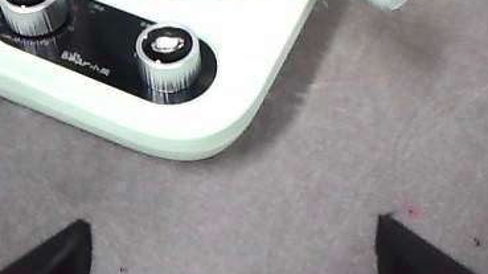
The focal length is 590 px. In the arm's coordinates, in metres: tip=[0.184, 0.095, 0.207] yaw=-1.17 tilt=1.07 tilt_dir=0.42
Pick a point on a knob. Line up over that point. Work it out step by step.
Knob: pixel (32, 3)
Spot straight below the gripper: below the picture
Gap right in the picture ≈ -0.111 m
Gap up in the picture ≈ 0.187 m
Picture right, in the arm's axes = (cos(yaw), sin(yaw)) = (cos(-1.17), sin(-1.17)) = (0.390, -0.921)
Picture up, in the arm's axes = (-sin(yaw), cos(yaw)) = (0.921, 0.390)
Move = gap right × picture right + gap up × picture up = -0.111 × (0.390, -0.921) + 0.187 × (0.921, 0.390) = (0.129, 0.175) m
Goal = tip + move = (0.184, 0.095) + (0.129, 0.175) = (0.313, 0.270) m
Distance to move = √(0.129² + 0.175²) = 0.217 m
Lined up before moving (within 0.02 m)? 0.217 ≥ 0.02, so no
